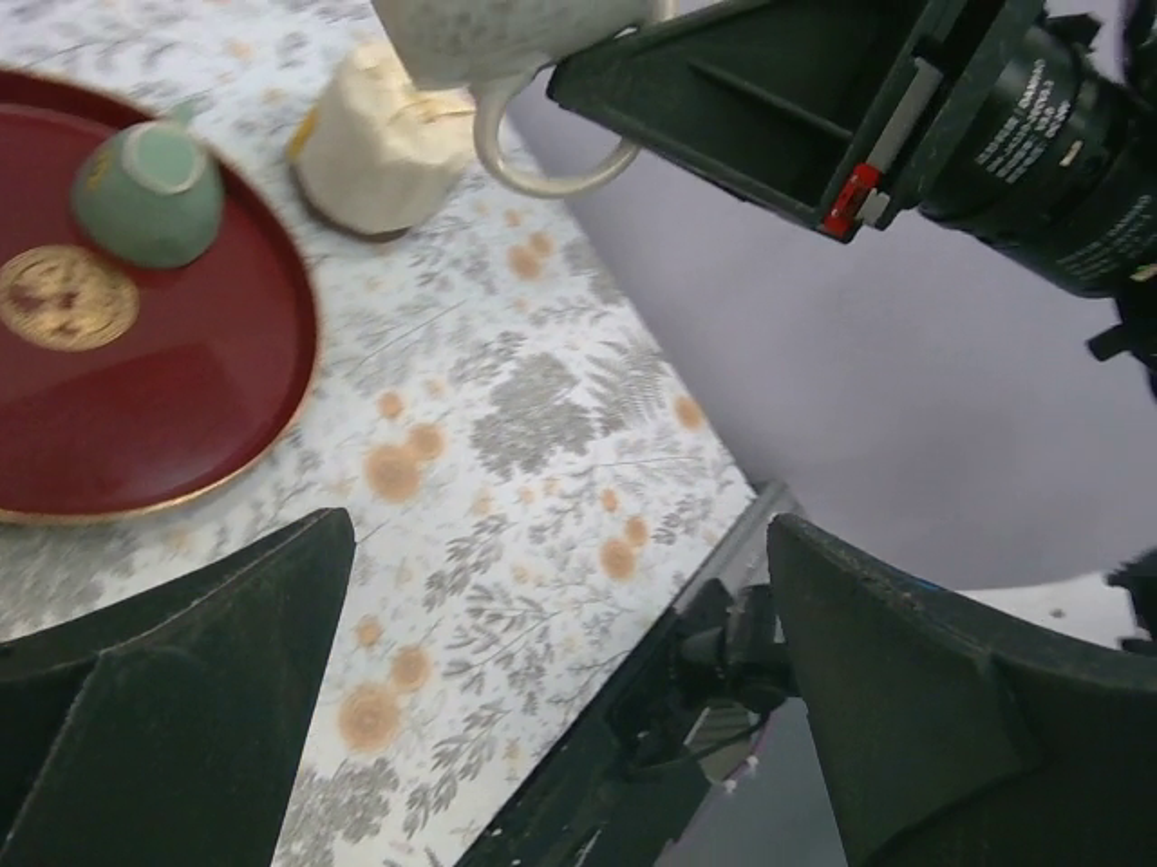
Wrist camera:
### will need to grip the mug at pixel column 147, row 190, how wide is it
8.9 cm.

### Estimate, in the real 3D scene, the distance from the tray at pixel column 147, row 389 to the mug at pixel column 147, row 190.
12.1 cm.

